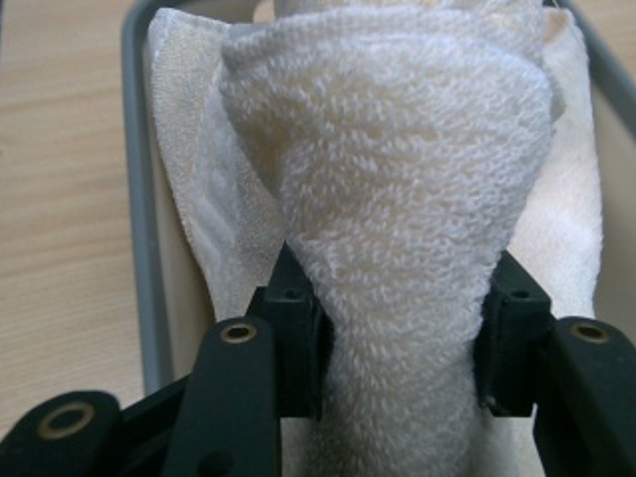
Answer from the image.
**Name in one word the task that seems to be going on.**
Grasping

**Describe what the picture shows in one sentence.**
A black gripper holds a whitish terry towel over a grey-rimmed tray with more towelling in it, on a light wood-grain surface.

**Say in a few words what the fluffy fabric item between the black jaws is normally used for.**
Drying or wiping things

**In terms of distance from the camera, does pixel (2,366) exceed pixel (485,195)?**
Yes.

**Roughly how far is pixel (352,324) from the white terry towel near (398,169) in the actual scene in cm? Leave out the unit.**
2.9

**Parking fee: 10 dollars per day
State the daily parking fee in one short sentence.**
The parking fee is 10 dollars per day.

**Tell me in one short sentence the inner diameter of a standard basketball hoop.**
A standard basketball hoop is 18 inches (about 46 cm) across.

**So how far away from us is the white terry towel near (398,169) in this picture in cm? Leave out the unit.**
7.7

